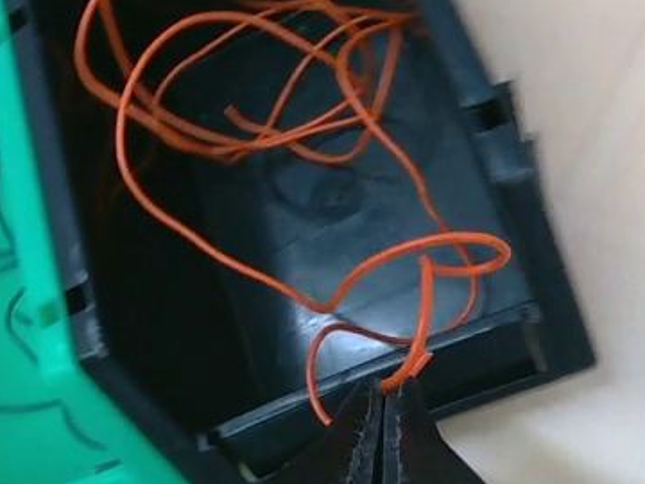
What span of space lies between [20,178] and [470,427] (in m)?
0.148

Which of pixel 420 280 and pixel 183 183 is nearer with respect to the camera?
pixel 420 280

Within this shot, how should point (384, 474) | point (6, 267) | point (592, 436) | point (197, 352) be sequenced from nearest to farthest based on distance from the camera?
point (384, 474) → point (592, 436) → point (197, 352) → point (6, 267)

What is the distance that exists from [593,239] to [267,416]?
11.4cm

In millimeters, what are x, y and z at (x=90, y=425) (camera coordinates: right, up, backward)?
(-61, -49, -194)

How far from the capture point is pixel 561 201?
223 mm

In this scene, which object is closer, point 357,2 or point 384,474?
point 384,474

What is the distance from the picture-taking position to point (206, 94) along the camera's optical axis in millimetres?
275

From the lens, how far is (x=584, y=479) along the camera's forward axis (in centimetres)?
19.7

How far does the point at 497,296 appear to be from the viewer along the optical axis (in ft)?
0.706

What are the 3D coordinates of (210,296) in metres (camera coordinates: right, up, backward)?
(-0.036, -0.018, -0.241)

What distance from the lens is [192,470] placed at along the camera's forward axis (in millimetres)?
201

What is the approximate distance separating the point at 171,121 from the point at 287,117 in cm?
4.1

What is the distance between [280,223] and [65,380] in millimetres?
96

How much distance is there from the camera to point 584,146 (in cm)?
22.5

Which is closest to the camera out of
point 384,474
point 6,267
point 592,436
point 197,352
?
point 384,474

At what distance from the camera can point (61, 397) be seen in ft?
0.619

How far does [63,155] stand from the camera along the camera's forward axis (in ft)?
0.675

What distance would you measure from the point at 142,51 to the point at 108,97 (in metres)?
0.026

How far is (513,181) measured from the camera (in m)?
0.153

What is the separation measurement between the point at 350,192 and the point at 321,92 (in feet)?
0.132

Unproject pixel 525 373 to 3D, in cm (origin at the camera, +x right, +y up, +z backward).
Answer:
(5.4, -3.5, -18.0)

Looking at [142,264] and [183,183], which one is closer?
[142,264]
